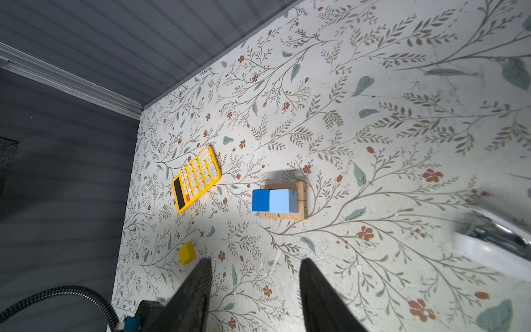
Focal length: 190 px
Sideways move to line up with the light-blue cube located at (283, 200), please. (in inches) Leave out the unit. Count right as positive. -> +1.5
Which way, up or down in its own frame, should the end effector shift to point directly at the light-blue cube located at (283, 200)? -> down
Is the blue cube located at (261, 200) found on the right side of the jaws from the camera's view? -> yes
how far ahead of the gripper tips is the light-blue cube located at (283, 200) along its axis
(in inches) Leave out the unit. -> 5.3
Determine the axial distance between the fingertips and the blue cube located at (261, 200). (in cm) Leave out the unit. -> 15.3
